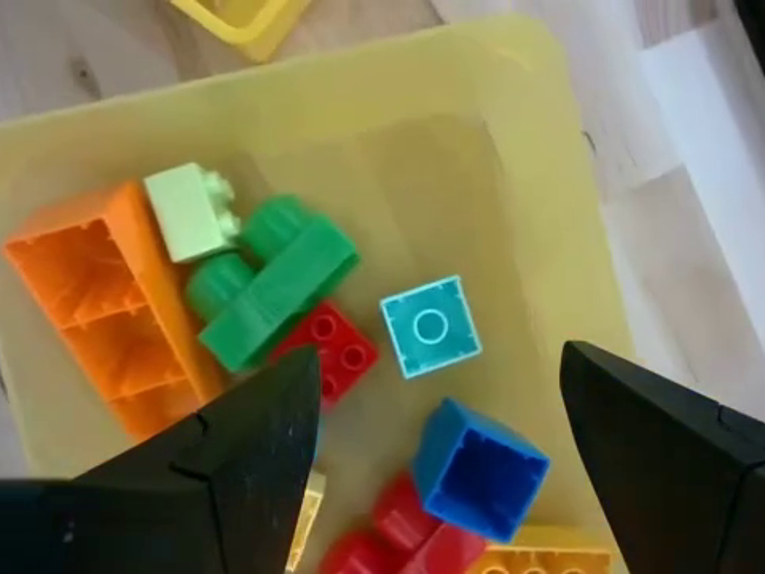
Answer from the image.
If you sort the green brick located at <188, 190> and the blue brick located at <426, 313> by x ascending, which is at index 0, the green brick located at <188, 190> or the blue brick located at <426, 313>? the green brick
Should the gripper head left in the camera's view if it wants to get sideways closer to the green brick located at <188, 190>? yes
